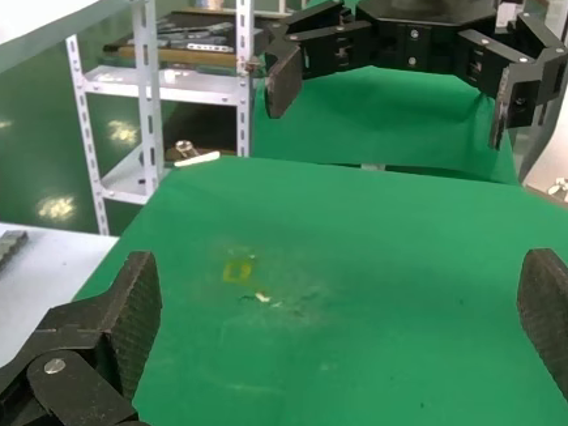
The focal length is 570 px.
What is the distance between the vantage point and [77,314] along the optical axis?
12.6 centimetres

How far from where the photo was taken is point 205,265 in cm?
64.5

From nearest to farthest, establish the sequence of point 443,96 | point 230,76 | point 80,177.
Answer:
point 443,96, point 230,76, point 80,177

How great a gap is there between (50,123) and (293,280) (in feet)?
8.30

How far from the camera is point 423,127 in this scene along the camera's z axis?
1320 millimetres

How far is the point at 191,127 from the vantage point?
8.757 feet

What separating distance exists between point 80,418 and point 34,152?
273.9cm

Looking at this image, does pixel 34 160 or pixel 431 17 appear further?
pixel 34 160

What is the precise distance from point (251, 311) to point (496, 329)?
0.832 feet

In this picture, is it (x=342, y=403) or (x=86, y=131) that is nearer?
(x=342, y=403)

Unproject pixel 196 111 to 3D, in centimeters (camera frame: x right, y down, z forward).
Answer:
(-42.9, -49.6, 282.2)

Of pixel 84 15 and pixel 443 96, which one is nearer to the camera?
pixel 84 15

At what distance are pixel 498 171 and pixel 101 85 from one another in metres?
1.00

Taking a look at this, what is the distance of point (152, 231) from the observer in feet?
2.29

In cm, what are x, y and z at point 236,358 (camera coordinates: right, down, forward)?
(-4.4, 13.7, 53.0)

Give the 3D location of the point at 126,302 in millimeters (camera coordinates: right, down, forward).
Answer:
(-36, 21, 130)

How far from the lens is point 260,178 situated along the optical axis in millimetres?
817

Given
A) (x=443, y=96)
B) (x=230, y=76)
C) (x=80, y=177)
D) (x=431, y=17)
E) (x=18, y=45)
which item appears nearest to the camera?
(x=431, y=17)

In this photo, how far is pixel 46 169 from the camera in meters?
2.46

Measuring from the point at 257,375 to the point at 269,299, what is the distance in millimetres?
103

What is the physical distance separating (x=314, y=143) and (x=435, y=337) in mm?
862

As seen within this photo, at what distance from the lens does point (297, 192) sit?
0.78m

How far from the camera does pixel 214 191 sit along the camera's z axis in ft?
2.56
